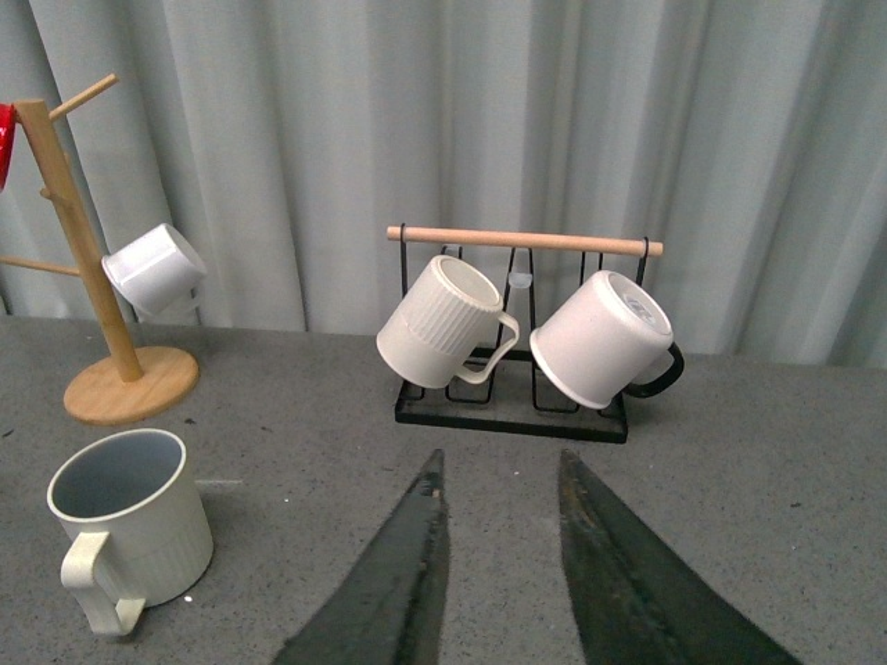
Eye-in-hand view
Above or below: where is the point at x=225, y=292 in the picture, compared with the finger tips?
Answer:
above
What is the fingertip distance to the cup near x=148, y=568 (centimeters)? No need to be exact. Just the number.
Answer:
35
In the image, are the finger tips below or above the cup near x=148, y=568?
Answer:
above
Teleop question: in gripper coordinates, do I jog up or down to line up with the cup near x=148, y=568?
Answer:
down
